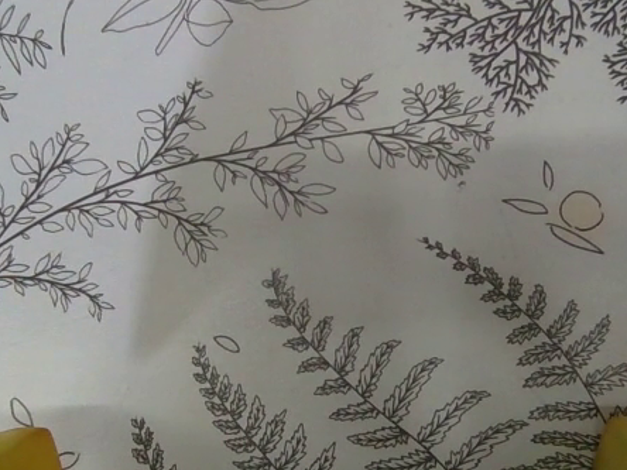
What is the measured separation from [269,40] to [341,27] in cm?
1.4

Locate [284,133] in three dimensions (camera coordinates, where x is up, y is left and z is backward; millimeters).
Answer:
(19, 5, -105)

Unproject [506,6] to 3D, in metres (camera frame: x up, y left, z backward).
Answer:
(0.043, -0.036, -0.102)

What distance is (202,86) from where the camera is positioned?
10.8 cm

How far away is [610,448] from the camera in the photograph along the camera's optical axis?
0.292 ft

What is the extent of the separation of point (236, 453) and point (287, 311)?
1.09 inches

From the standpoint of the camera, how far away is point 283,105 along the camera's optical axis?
105 mm

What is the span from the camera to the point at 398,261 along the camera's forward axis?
10.0cm

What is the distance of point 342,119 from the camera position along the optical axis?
0.340 feet

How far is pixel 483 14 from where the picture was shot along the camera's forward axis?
10.3 cm

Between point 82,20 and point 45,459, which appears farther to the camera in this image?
point 82,20

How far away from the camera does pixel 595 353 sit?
3.70 inches

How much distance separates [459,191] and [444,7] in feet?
0.115

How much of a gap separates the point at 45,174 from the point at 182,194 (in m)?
0.029

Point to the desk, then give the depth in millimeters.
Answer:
[287, 261], 102 millimeters

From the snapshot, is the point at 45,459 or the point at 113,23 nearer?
the point at 45,459

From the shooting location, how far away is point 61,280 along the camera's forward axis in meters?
0.107
